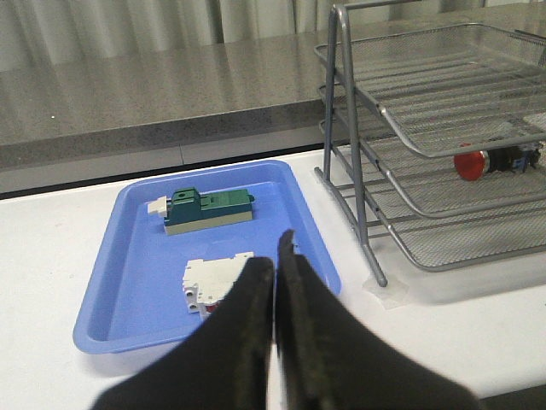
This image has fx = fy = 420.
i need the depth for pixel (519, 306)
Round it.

Roughly 16in from the viewpoint.

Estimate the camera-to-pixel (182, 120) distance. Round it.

27in or so.

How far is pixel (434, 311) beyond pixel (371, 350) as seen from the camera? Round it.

By about 14in.

